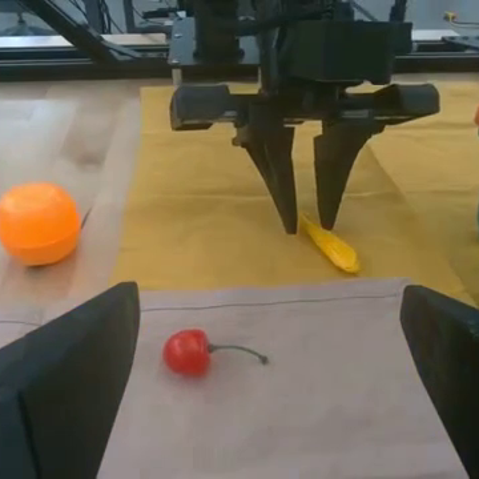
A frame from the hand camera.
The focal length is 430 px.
If the image were rotated 180 degrees, which side of the orange ball at (x=36, y=214) would the stem at (x=213, y=346) be on, right or left? -> left
To tow the orange ball at (x=36, y=214) toward the nearer side edge of the picture, do you pull it left? -> yes
